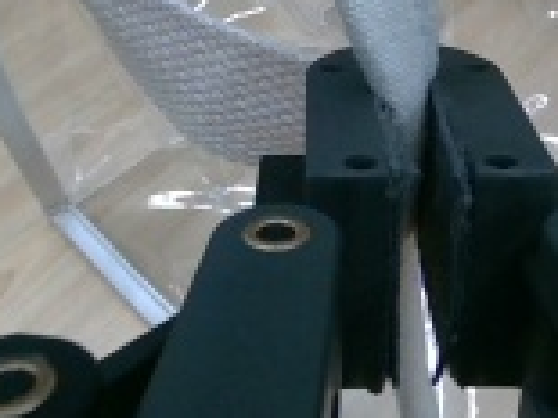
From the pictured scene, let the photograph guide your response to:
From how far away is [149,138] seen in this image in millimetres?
341

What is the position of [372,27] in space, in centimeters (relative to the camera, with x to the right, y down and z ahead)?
(1.2, -2.3, 9.8)

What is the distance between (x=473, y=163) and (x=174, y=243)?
0.231 meters

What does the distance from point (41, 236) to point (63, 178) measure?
28 millimetres

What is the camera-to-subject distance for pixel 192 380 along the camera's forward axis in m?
0.061

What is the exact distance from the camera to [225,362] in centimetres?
6.2

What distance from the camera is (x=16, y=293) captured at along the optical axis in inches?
12.03

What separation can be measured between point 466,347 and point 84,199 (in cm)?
25.8

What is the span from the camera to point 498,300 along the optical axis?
86mm

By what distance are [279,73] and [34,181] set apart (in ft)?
0.720

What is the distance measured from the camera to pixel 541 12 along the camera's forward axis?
0.348 meters

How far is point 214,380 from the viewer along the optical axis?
0.200 feet

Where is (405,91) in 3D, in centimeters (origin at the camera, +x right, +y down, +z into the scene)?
(1.7, -1.5, 10.1)

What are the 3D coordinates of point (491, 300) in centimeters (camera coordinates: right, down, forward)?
(2.4, 1.0, 8.6)

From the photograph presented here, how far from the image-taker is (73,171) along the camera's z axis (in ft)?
1.105

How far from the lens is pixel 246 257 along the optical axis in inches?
2.95

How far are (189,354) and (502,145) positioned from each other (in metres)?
0.045

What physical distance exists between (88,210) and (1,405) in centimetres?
26.6

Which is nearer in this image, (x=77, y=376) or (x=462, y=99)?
(x=77, y=376)
